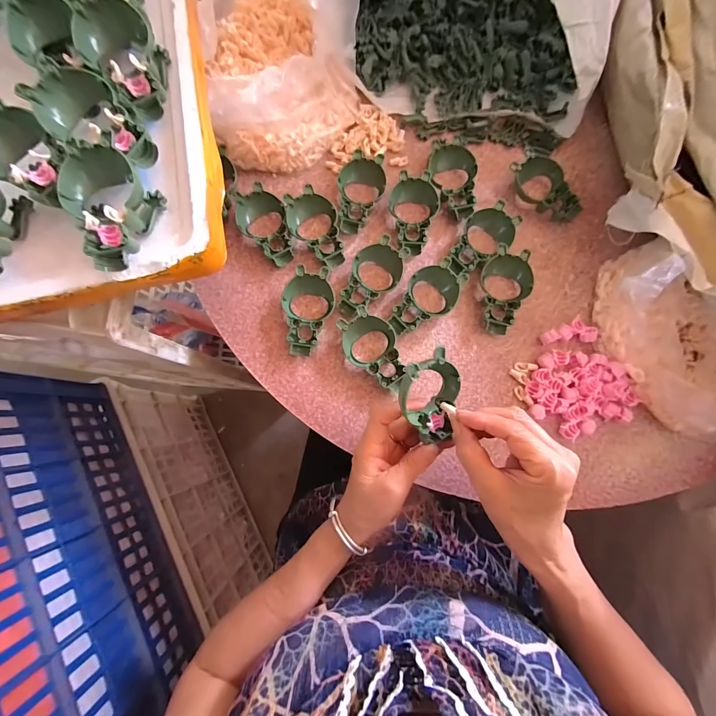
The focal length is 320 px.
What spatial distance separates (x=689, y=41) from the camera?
1.162 ft

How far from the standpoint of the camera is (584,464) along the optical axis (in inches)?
14.70

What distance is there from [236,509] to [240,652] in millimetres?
781

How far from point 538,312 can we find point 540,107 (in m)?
0.291

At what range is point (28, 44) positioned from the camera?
0.281m

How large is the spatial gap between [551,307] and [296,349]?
1.039 ft

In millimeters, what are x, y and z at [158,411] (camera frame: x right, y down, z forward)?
(-535, 144, 868)

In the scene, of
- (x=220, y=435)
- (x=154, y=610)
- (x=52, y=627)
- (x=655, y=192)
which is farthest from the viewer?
(x=220, y=435)

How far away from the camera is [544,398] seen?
37.0 centimetres

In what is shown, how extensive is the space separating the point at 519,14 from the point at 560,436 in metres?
0.551

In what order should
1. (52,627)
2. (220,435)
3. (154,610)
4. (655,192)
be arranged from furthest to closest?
(220,435) → (154,610) → (52,627) → (655,192)

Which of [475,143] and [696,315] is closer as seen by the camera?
[696,315]

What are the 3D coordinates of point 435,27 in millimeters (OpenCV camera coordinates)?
(104, -444, 435)

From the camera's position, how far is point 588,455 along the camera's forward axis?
373 millimetres

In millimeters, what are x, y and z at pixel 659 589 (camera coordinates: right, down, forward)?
(363, 278, 390)

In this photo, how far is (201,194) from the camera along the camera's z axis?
0.263 m

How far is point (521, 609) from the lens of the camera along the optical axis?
331 mm

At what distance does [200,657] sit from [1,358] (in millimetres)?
581

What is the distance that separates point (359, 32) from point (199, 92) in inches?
11.09

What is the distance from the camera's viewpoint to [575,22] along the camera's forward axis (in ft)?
1.187

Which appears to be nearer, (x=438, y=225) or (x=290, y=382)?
(x=290, y=382)

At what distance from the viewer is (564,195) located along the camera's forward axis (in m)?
0.413

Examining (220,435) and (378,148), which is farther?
(220,435)
